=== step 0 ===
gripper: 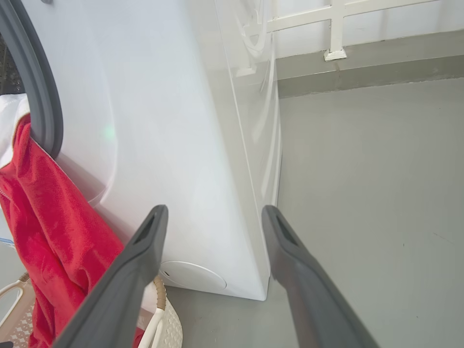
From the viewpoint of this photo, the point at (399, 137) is 26.0 inches away.
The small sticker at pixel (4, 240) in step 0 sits 18.1 inches from the camera.
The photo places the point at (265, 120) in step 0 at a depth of 15.1 inches.
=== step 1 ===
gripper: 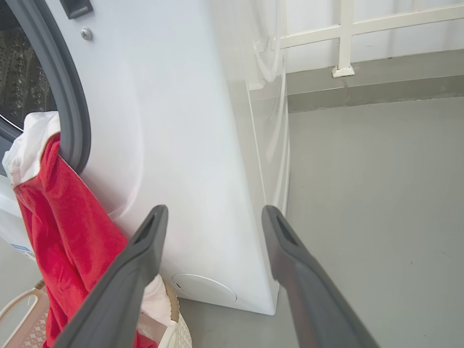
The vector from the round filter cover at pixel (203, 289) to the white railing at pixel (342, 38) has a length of 38.5 inches.
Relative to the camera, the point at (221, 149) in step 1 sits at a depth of 7.5 inches.
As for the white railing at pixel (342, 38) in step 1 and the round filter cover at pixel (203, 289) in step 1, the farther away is the white railing.
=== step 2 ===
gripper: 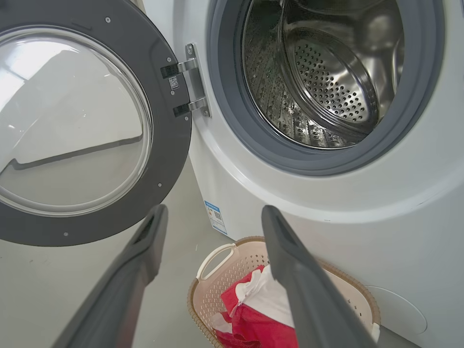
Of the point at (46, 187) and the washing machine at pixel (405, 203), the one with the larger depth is the point at (46, 187).
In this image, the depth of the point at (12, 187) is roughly 14.2 inches.
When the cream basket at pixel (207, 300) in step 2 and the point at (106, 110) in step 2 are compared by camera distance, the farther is the cream basket at pixel (207, 300) in step 2.
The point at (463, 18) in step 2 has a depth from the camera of 8.7 inches.
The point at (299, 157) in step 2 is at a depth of 16.9 inches.
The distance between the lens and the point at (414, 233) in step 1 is 19.0 inches.
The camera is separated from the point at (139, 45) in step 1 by 6.1 inches.
